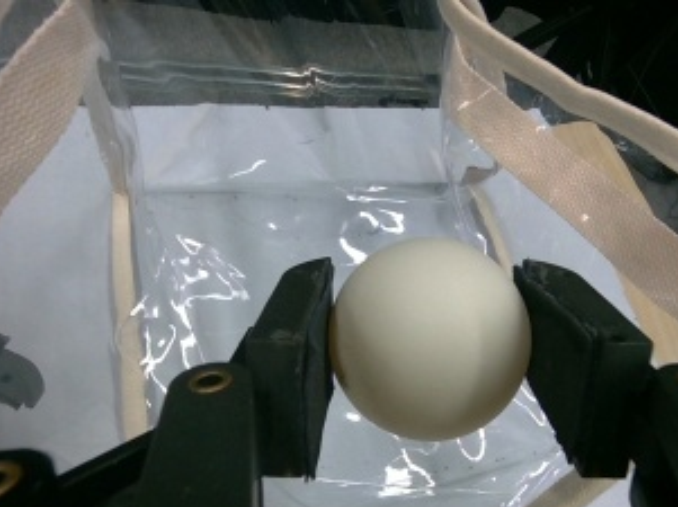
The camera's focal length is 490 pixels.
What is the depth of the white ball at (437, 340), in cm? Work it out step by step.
Physical span ~ 3.5 cm
Endpoints: (332, 340), (528, 340)
Apparent span = 528 - 332 = 196 px
Distance = focal length * physical span / apparent span = 490 * 3.5 / 196 = 8.8 cm
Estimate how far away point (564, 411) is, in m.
0.078
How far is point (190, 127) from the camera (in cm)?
32.6
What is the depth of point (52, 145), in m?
0.146
